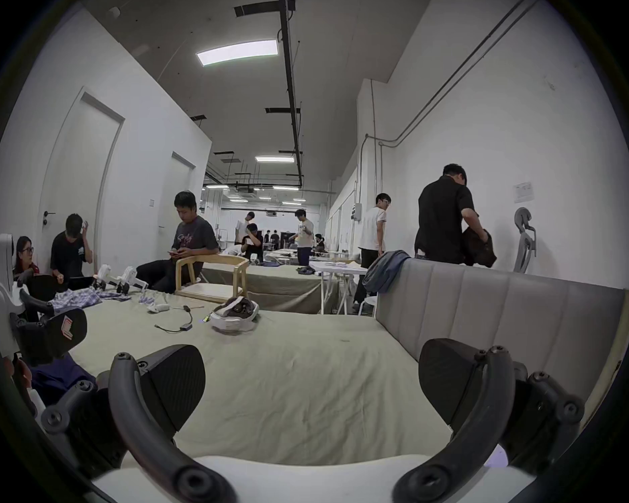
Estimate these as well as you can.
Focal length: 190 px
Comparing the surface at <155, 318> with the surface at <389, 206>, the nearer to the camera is the surface at <155, 318>.
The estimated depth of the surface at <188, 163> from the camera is 292 centimetres.
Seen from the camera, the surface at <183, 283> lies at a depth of 142 centimetres.
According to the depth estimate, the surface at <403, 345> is 70 centimetres from the camera.
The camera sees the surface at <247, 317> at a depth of 80 centimetres.
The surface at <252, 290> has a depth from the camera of 208 centimetres.
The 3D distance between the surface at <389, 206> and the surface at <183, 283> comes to 383 centimetres.
